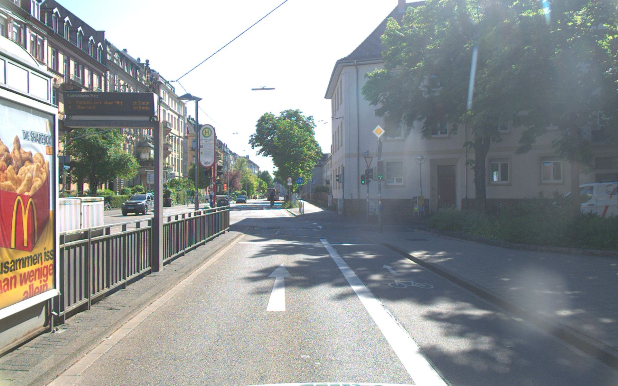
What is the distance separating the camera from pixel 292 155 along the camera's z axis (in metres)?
64.9

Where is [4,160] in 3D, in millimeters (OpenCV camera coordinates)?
(-2606, -240, 4379)

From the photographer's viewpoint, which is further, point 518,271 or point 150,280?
point 518,271

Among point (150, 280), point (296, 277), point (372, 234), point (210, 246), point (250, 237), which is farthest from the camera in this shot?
point (372, 234)

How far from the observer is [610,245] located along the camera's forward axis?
1126cm

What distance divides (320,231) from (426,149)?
14.1 meters

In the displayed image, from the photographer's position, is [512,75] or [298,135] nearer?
[512,75]

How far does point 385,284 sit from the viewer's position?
30.1 feet

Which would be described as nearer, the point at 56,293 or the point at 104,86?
the point at 56,293

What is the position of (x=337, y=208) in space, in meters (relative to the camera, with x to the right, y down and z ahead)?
(1.89, 1.47, 41.70)

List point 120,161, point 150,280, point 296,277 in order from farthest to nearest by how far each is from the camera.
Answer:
point 120,161, point 296,277, point 150,280

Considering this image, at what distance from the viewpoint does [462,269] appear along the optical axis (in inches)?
413

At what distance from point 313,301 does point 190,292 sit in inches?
81.5

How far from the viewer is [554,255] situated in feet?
37.9

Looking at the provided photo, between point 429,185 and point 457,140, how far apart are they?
3322 millimetres

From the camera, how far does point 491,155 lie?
32.8 m

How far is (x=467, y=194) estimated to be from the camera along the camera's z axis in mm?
33560

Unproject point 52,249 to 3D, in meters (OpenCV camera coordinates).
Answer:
(-2.65, 0.58, 5.28)

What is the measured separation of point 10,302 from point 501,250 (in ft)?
37.1

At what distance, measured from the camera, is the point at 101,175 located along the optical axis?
48655mm

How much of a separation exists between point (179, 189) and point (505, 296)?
75.5 m

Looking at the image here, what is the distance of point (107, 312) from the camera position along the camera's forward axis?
6401 mm

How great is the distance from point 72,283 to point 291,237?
46.9 ft
